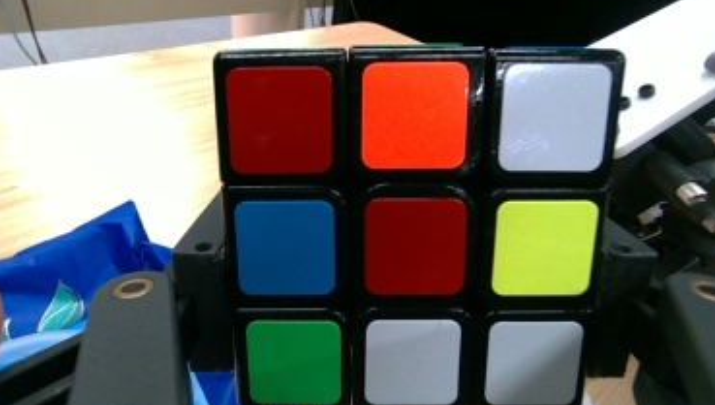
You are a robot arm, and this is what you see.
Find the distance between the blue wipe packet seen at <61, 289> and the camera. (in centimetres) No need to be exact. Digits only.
17
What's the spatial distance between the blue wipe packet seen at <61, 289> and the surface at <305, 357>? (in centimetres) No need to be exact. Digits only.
16
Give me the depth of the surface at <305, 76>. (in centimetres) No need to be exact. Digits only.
6
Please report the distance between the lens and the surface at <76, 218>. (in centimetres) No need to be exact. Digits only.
24
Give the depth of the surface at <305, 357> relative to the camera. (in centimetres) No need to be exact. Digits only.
7
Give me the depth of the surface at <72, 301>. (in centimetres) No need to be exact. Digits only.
17
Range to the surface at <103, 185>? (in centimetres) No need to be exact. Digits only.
26
